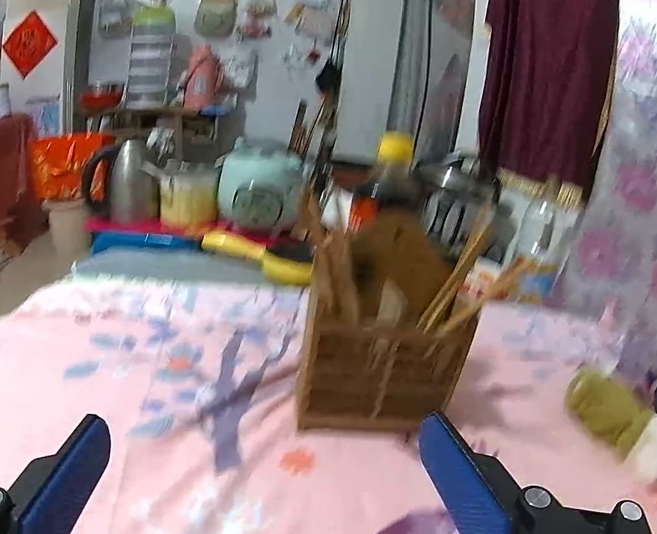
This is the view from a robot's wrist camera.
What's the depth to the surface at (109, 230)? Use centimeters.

84.9 centimeters.

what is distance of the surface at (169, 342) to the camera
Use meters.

0.424 meters.

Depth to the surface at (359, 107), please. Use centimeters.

213.6 centimeters.

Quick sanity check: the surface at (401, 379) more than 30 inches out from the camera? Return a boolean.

False

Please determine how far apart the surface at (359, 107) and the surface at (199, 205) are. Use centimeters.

153.9 centimeters.

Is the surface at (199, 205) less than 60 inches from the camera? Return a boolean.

True

